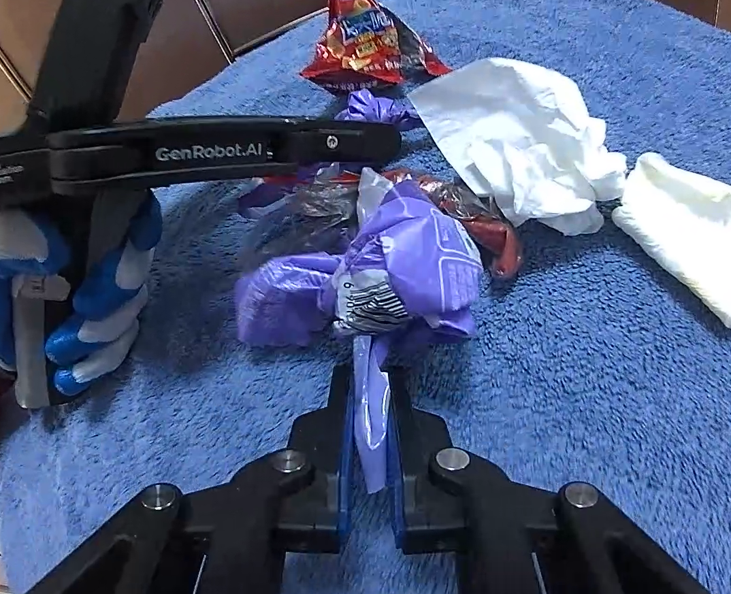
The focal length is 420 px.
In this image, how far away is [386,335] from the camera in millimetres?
123

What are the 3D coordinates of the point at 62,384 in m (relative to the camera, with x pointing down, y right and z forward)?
(0.042, -0.139, 0.153)

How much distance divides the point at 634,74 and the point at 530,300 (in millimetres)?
179

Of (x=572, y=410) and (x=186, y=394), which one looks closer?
(x=572, y=410)

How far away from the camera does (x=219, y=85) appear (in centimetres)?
32.6

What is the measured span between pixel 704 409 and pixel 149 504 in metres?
0.159

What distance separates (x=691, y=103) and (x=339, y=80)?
213mm

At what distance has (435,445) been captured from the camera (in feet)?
0.293

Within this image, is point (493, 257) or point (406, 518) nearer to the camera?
point (406, 518)

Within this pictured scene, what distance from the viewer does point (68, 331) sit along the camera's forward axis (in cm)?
14.7

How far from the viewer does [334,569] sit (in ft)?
0.377

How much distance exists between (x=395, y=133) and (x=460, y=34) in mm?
164

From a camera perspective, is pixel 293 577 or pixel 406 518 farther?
pixel 293 577

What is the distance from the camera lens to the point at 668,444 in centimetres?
10.3

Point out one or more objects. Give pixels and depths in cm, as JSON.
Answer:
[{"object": "small red foil wrapper", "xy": [493, 235], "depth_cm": 14.6}, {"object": "blue towel-covered tabletop", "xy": [680, 412], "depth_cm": 10.7}, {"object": "crumpled white tissue", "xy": [523, 140], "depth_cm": 14.0}]

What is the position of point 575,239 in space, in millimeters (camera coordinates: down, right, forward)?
(-22, 84, 152)

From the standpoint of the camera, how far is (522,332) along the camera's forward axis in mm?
140

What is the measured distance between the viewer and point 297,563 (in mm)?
118
